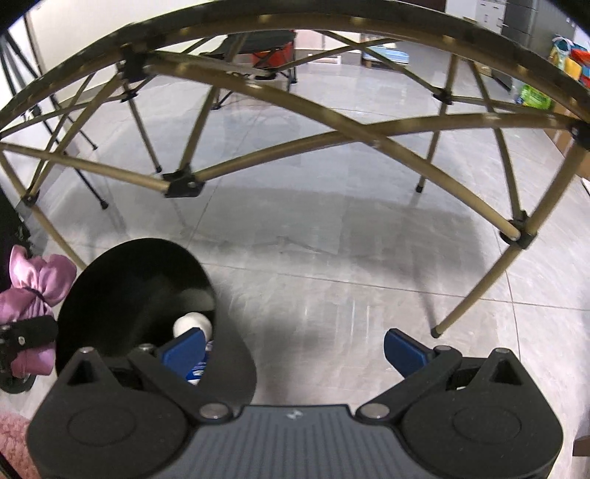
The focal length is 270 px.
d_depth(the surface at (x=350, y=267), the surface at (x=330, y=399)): 14.4 centimeters
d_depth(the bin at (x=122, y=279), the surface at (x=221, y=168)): 5.6 centimeters
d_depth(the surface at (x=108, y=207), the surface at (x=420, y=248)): 12.3 centimeters
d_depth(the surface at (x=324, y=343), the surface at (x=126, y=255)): 20.2 centimeters
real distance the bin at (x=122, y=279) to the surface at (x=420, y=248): 61.1 centimeters
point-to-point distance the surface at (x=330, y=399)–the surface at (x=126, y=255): 39.7 centimeters
